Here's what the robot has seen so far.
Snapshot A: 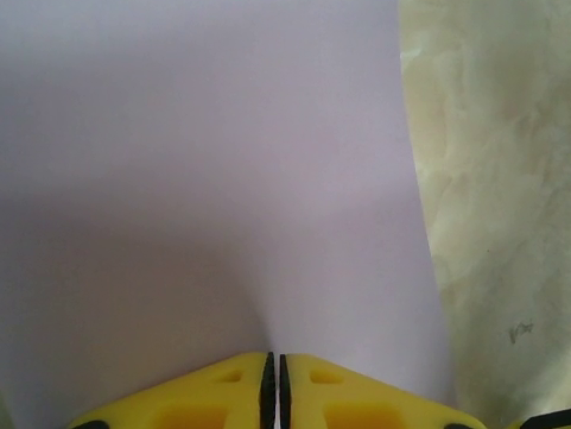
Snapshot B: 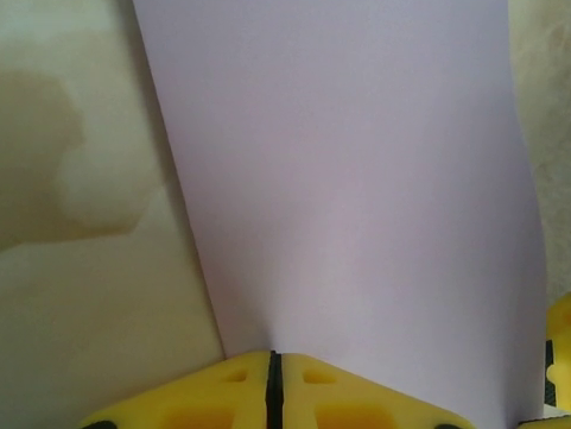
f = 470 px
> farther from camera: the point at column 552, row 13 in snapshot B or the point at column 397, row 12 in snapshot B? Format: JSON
{"estimate": "point at column 552, row 13 in snapshot B"}
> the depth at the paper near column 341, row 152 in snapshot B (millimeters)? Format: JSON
{"estimate_mm": 94}
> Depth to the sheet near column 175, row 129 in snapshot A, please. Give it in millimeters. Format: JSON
{"estimate_mm": 77}
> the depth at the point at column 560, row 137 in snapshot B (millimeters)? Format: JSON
{"estimate_mm": 152}
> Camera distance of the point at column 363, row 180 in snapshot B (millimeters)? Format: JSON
{"estimate_mm": 100}
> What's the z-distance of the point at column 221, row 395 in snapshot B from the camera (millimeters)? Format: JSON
{"estimate_mm": 73}
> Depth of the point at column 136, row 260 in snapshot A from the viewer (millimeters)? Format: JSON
{"estimate_mm": 76}
